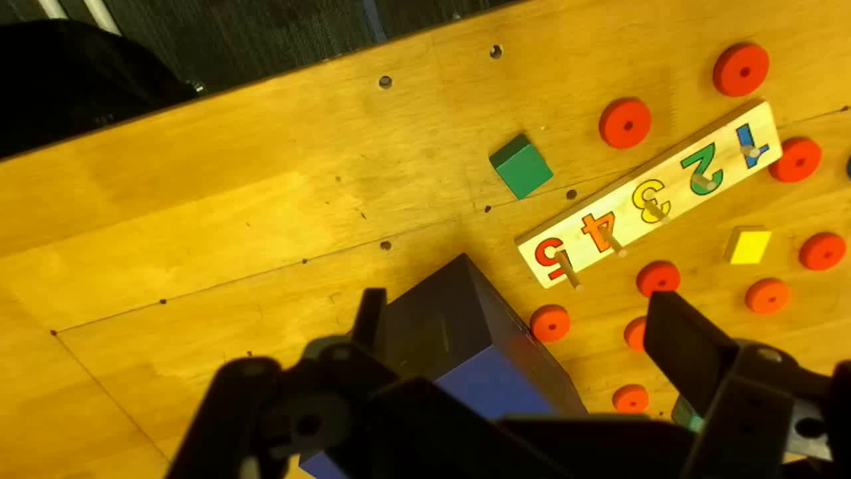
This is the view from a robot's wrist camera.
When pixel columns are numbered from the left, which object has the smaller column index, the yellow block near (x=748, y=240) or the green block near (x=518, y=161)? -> The green block
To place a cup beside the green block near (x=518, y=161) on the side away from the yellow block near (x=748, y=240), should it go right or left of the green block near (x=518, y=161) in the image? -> Left
